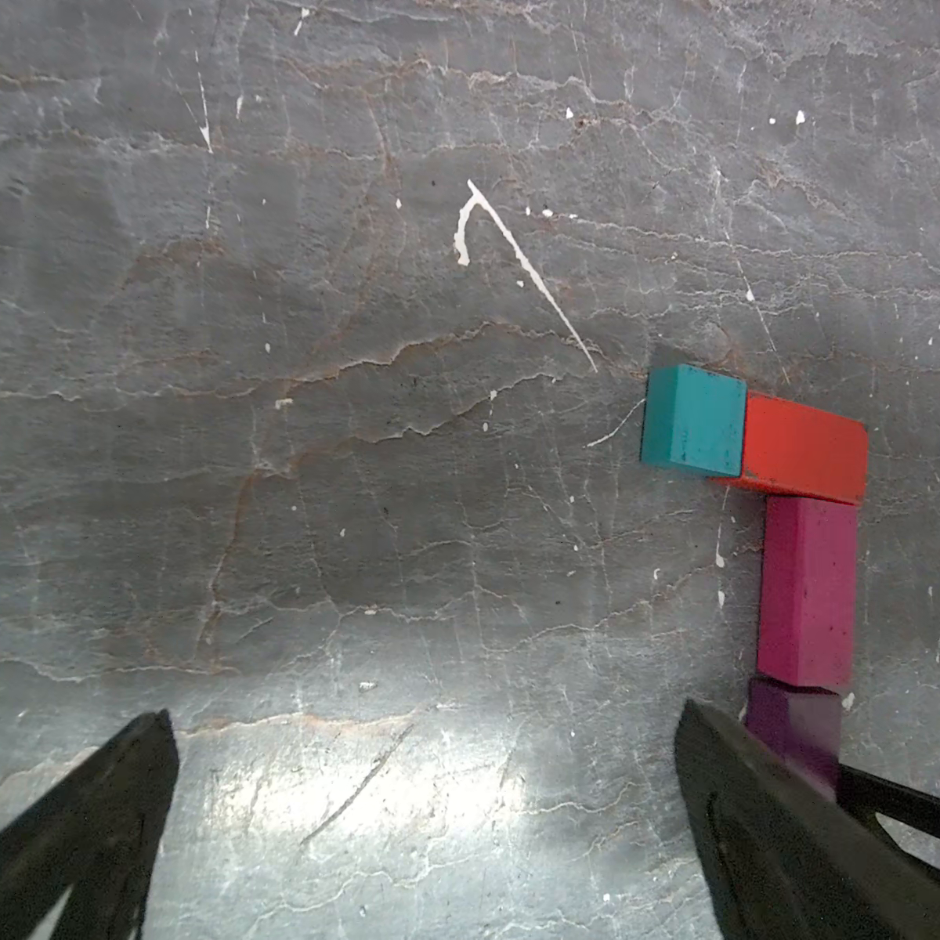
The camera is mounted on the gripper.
In this picture, the teal block at pixel (697, 403) is left of the gripper or right?
=> Right.
How far is the long pink block at pixel (807, 609) laterally from where the fingertips are? A rough figure will do.
=> 5 inches right.
How far is the purple block at pixel (791, 716) from where the picture was taken? A rough figure will do.
=> 7 inches.
What direction, left or right, puts the gripper in line with the purple block at pixel (791, 716)?
=> Right.
Sideways adjustment for the red block at pixel (801, 445)? A rough figure will do.
=> 5 inches right.
Along the gripper's forward direction, how far do the fingertips have left to the teal block at pixel (697, 403)? A rough figure will do.
=> 4 inches.
Is the red block at pixel (801, 445) beyond where the jaws end up after a 6.8 inches advance along their pointing direction? True or false?
=> False.
